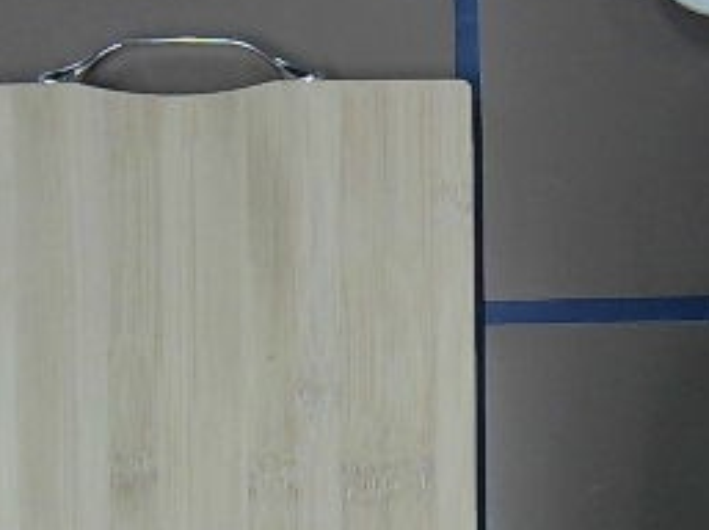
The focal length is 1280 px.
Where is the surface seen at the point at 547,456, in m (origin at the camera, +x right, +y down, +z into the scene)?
(0.080, 0.080, 0.523)

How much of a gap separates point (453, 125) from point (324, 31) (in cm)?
6.8

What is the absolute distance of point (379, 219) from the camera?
0.524 meters

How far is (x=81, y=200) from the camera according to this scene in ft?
1.770

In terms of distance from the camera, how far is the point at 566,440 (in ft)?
1.713

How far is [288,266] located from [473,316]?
78 mm

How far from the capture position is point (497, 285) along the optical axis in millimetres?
529

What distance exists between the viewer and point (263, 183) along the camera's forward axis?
0.531 meters

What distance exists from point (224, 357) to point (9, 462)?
0.328ft

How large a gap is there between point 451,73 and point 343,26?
0.159ft

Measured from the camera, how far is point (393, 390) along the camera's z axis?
20.54 inches

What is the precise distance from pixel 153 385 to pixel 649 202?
21.7 cm

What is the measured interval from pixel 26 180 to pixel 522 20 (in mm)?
214

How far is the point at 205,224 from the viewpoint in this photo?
53.3cm

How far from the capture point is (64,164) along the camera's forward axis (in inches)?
21.32

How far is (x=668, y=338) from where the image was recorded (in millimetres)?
519

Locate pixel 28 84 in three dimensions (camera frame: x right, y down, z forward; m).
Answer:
(-0.134, -0.074, 0.552)

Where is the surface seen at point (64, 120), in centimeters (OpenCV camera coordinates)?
(-11.8, -5.9, 54.3)
